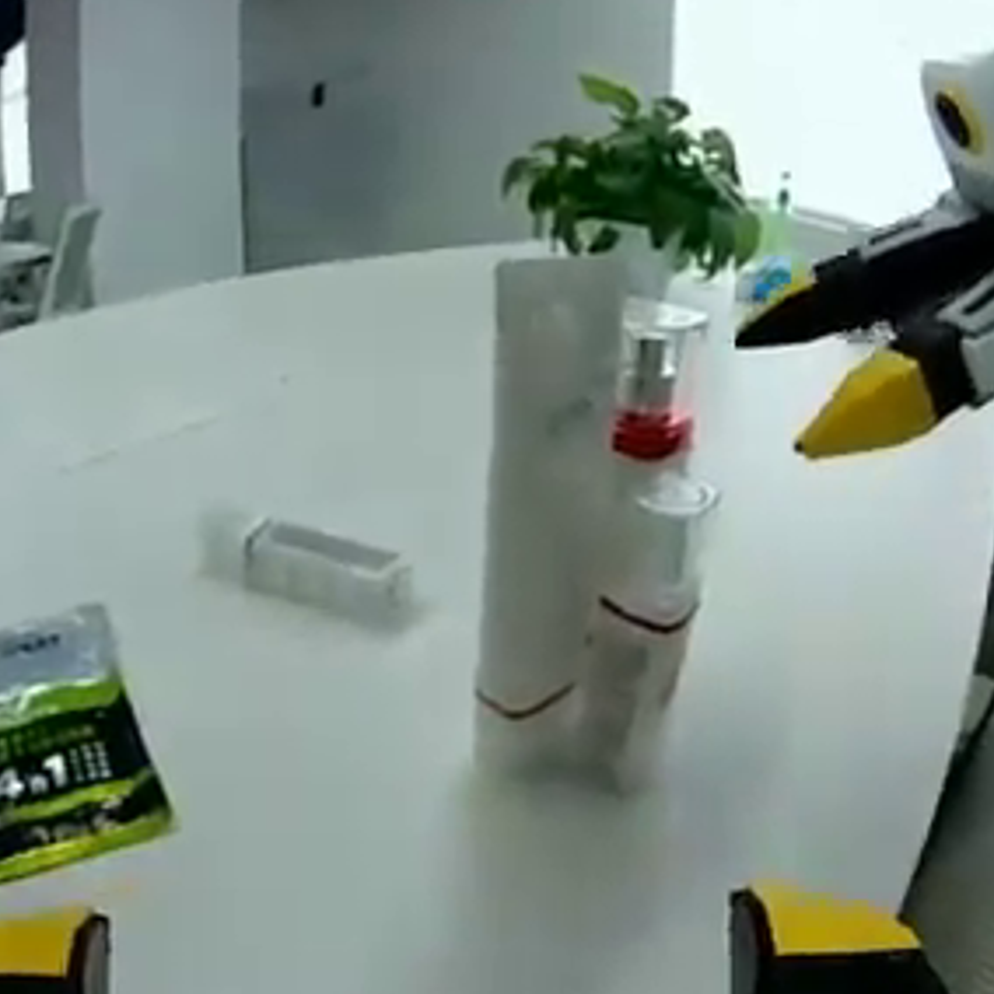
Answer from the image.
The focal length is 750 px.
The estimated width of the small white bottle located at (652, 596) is 3.1 cm.
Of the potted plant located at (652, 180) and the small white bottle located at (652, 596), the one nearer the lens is the small white bottle.
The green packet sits 27.2 cm from the camera.
